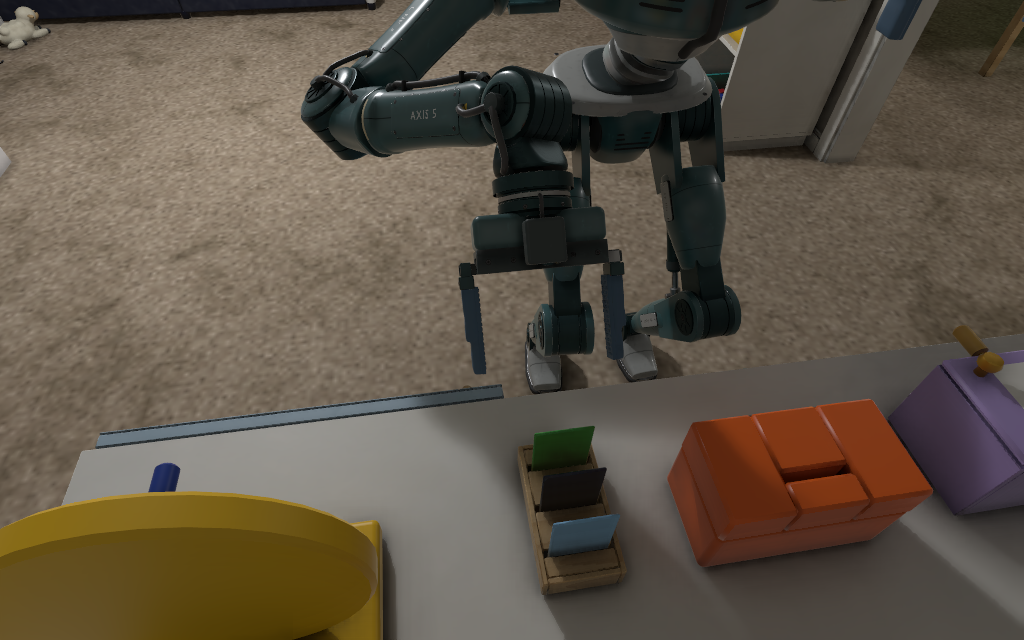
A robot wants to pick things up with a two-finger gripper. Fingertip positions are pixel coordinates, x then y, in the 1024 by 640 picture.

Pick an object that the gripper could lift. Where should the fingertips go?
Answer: [[523, 494], [618, 483]]

